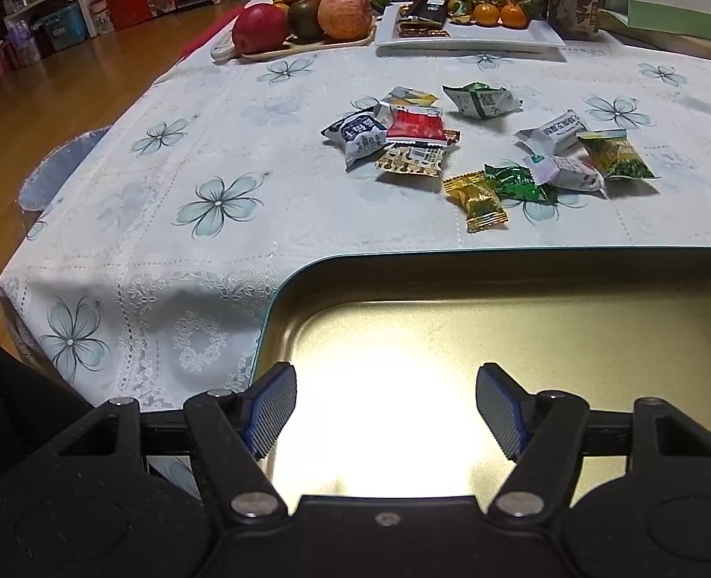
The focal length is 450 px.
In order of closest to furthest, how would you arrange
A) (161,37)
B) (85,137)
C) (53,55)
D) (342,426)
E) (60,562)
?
1. (60,562)
2. (342,426)
3. (85,137)
4. (161,37)
5. (53,55)

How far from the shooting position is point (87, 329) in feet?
1.084

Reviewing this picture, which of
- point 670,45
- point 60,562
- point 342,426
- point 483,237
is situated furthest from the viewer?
point 670,45

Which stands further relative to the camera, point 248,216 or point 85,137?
point 85,137

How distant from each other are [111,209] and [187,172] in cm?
8.4

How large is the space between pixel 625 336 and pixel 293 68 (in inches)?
19.57

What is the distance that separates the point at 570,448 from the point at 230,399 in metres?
0.080

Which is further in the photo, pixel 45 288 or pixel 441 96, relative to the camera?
pixel 441 96

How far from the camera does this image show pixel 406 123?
1.132 ft

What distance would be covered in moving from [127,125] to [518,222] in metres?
0.487

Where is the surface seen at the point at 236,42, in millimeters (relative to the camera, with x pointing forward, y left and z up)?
(550, 173, 342)

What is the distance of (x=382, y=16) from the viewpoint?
62.7cm

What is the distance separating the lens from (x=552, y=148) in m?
0.333

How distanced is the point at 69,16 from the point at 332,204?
132.81 inches

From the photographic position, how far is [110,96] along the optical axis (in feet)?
4.821

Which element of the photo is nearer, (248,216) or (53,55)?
(248,216)

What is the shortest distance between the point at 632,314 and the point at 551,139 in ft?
0.570

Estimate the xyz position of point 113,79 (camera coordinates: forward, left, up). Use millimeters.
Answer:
(1611, 1083, 893)

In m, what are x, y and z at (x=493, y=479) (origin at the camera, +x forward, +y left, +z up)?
(0.191, -0.063, -0.090)

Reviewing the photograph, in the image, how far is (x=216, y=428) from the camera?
87 mm

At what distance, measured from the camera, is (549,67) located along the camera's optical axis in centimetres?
46.5

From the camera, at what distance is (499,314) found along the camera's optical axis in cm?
24.5

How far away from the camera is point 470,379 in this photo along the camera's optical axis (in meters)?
0.225
